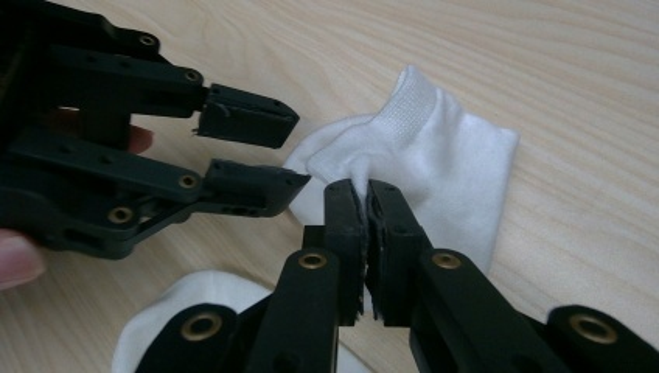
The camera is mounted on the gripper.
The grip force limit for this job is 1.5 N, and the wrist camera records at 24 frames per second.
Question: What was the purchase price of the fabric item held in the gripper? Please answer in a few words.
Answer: The photo cannot show that.

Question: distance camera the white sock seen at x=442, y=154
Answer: Somewhere near 12.0 cm.

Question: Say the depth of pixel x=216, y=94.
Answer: I'd estimate 13.7 cm.

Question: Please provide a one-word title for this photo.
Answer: Grasping

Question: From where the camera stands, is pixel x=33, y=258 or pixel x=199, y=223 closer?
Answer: Pixel x=33, y=258, it seems.

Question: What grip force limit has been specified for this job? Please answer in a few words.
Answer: The limit is 1.5 N.

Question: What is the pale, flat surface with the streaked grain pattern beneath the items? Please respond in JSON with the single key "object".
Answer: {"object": "wood-grain tabletop"}

